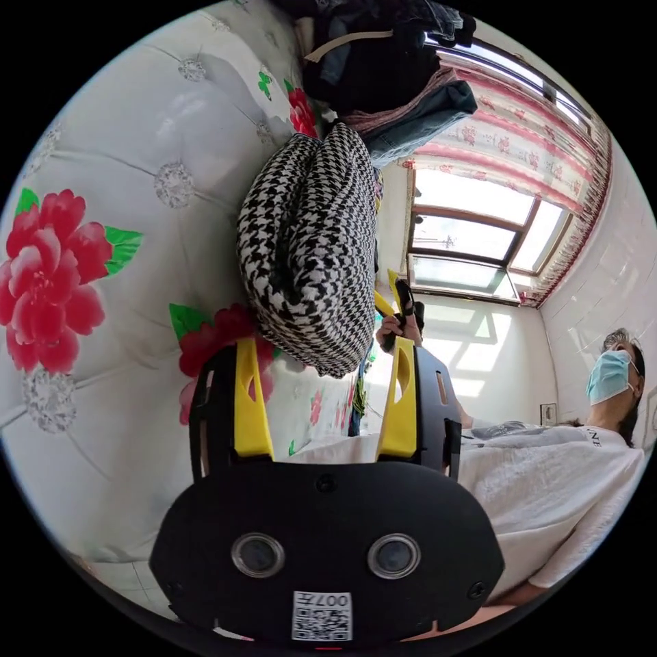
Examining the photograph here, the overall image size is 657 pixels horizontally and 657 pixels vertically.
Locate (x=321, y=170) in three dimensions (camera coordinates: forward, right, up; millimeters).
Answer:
(175, -14, 188)

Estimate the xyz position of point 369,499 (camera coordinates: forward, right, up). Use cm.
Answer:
(4.2, 1.0, -4.7)

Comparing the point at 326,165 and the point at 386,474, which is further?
the point at 326,165

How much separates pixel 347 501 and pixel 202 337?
6.67 inches

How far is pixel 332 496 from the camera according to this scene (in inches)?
1.68

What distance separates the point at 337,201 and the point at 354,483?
0.694 feet

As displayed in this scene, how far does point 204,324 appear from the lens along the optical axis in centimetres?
15.1

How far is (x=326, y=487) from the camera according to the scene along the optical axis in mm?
49

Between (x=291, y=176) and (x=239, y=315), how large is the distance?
0.518 ft

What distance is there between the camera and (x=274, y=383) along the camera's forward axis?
27.7 cm

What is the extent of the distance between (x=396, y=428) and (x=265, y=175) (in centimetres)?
22.0

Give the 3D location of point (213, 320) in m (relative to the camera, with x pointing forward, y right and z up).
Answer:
(0.161, -0.114, 0.012)

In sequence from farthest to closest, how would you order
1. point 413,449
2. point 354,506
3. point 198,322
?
point 198,322
point 413,449
point 354,506

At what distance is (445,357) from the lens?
201.3 cm

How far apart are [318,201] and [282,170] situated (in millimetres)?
53

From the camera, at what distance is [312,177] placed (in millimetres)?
174

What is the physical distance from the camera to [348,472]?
49 mm

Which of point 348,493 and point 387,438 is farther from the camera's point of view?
point 387,438

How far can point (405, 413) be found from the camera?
73 mm

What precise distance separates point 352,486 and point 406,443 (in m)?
0.03

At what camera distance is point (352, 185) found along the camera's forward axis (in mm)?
191

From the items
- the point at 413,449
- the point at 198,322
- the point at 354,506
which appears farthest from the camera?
the point at 198,322
